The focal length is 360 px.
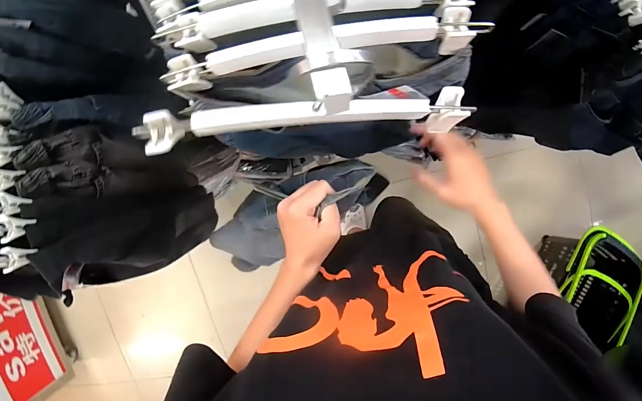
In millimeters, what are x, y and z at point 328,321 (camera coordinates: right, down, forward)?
(6, 104, 300)

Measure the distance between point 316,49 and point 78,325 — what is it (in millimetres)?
2230

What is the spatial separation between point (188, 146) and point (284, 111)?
60.4 cm

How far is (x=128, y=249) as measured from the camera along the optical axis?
1.714 ft

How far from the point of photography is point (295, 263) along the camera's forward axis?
387 millimetres

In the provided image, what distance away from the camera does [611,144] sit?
56.9 cm

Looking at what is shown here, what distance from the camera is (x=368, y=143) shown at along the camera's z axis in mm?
578

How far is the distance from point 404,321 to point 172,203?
541 millimetres

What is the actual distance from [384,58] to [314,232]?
8.40 inches

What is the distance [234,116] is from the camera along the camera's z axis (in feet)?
0.929

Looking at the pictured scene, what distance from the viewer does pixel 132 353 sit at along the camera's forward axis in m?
1.763

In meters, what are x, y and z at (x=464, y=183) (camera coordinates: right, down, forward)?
(0.168, -0.022, 0.402)

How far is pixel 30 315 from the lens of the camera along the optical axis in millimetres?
1364

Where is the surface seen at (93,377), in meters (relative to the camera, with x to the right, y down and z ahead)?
(-1.552, 1.124, 1.841)

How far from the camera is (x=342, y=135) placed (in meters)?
0.562

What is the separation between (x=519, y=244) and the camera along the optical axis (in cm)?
37.9
